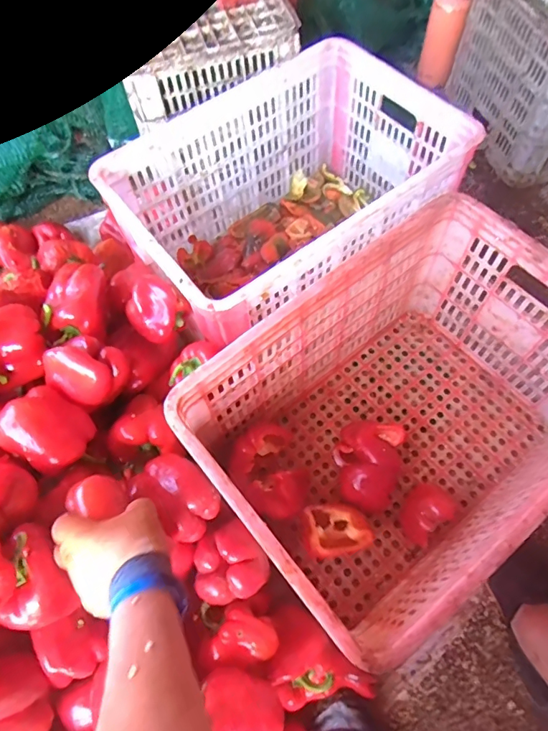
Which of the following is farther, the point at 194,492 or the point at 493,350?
the point at 493,350

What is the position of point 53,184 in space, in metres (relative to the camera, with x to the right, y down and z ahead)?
(-0.505, -0.413, 1.070)

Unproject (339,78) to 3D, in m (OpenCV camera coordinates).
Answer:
(0.120, -0.522, 0.852)

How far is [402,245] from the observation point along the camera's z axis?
2.151 ft

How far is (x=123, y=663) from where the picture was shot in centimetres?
31.8

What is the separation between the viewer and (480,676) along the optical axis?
2.125 ft

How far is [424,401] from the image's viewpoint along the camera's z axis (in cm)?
80.7

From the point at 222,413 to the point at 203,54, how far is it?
0.65m

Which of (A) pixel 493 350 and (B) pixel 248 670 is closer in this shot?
(B) pixel 248 670

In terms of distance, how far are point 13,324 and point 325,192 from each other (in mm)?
690

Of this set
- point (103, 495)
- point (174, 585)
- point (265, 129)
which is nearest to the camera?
point (174, 585)

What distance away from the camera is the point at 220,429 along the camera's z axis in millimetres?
678

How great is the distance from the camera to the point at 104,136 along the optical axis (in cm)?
105.6

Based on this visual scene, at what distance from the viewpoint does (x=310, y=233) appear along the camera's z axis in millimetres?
915

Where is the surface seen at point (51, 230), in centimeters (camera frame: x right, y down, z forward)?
(-45.2, -27.3, 94.8)

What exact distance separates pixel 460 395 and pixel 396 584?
33.0 centimetres

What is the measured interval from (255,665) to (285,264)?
0.48 meters

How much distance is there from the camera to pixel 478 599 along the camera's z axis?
27.16 inches

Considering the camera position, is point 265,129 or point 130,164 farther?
point 265,129

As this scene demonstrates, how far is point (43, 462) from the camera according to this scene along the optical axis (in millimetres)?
528

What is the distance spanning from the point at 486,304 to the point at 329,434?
0.32m

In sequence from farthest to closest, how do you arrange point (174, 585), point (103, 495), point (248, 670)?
point (248, 670)
point (103, 495)
point (174, 585)

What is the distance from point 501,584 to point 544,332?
1.207ft
